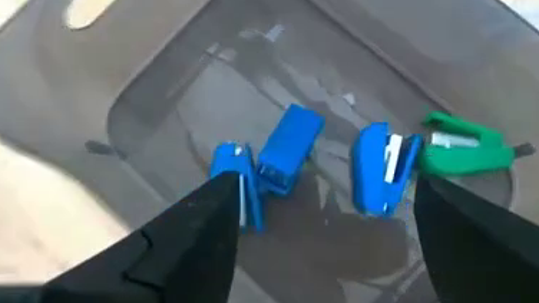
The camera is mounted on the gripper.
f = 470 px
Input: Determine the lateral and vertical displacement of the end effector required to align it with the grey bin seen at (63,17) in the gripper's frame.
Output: left 9.1 cm, up 3.1 cm
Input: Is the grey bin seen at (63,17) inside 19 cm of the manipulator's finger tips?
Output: yes
